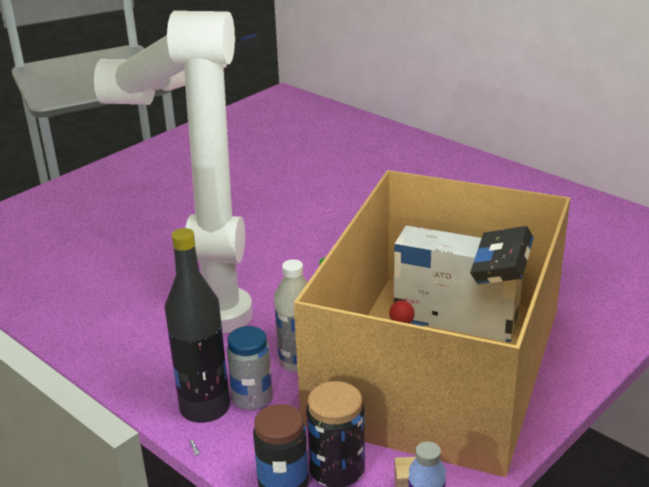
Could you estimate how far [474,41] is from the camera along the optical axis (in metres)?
1.999

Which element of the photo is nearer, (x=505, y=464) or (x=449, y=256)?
(x=505, y=464)

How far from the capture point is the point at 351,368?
1274 mm

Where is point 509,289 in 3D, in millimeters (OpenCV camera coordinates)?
(287, 71, 1464)

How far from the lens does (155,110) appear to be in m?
3.878

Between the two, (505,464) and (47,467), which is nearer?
(47,467)

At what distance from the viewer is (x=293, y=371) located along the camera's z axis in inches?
58.00

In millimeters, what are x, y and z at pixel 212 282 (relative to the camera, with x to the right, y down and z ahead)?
(-182, 64, 1530)

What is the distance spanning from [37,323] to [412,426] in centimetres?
69.4

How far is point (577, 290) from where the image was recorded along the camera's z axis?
1636 millimetres

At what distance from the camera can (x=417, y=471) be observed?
3.815ft

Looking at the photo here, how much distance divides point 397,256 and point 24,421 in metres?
0.852

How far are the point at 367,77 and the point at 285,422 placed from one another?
4.042ft

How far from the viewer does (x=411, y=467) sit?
3.851ft

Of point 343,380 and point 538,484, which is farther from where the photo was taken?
point 538,484

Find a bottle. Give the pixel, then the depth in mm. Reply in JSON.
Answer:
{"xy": [195, 337], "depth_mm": 1299}

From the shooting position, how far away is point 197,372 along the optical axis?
1.331m

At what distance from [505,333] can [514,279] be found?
140 millimetres
